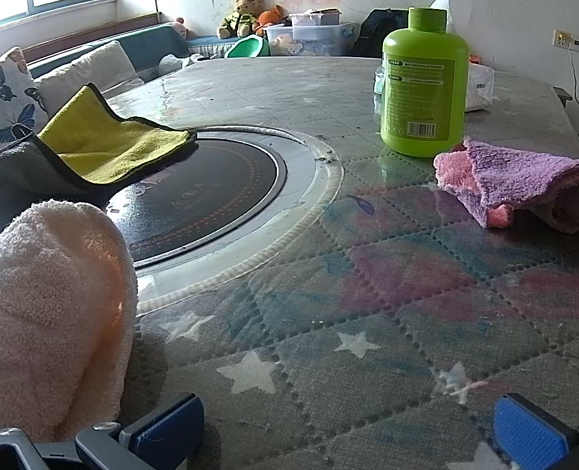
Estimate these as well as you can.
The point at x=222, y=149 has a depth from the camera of 16in.
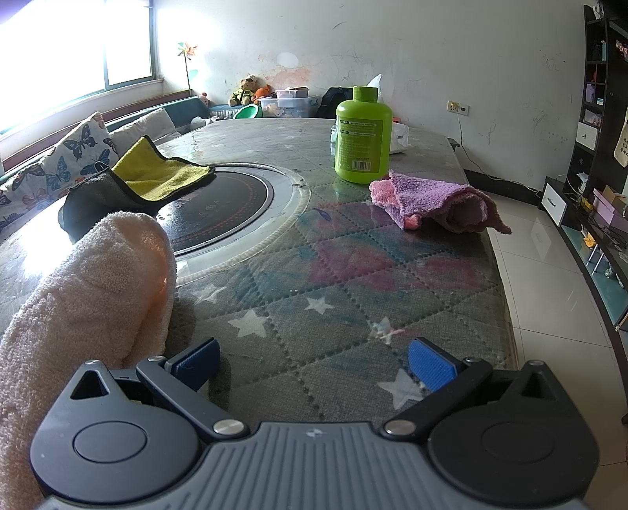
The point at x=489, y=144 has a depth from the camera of 73in.
